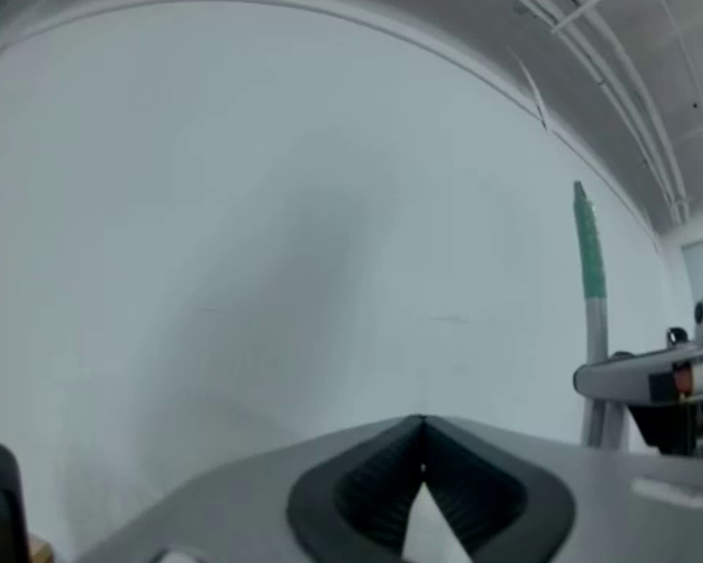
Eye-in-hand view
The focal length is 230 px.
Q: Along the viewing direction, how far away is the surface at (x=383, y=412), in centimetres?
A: About 32.1 centimetres
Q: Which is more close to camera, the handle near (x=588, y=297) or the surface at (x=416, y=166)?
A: The handle near (x=588, y=297)
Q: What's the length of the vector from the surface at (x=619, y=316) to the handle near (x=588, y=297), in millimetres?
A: About 1060 millimetres
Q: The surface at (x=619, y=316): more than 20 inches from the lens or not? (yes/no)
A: Yes
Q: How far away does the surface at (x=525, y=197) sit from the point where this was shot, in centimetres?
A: About 55.5 centimetres
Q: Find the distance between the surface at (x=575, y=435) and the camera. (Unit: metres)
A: About 0.399 metres
